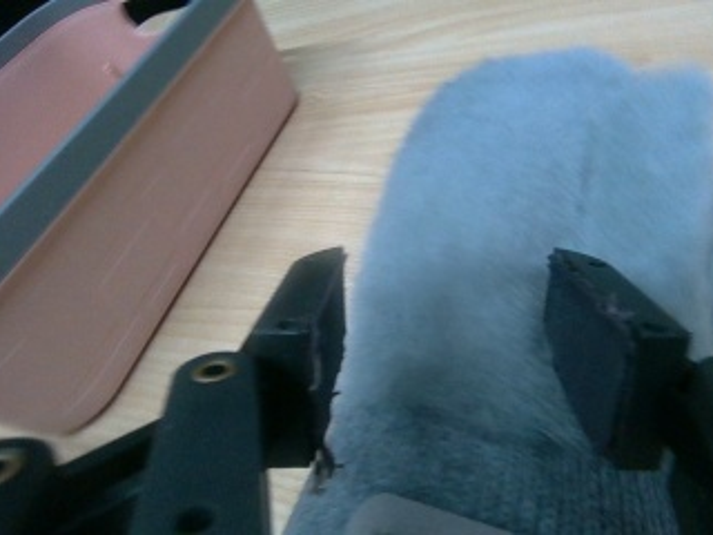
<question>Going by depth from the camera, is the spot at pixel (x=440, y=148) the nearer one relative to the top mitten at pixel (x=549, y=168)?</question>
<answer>Nope.</answer>
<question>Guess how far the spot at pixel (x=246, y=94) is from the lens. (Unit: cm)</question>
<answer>Depth: 28.0cm.</answer>
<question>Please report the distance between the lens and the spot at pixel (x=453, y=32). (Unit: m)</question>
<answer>0.309m, roughly.</answer>
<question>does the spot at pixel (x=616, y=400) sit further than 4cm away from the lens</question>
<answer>Yep.</answer>
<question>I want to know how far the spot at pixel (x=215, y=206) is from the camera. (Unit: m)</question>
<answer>Around 0.269m.</answer>
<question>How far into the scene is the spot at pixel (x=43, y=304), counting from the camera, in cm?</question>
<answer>It's 19.6cm away.</answer>
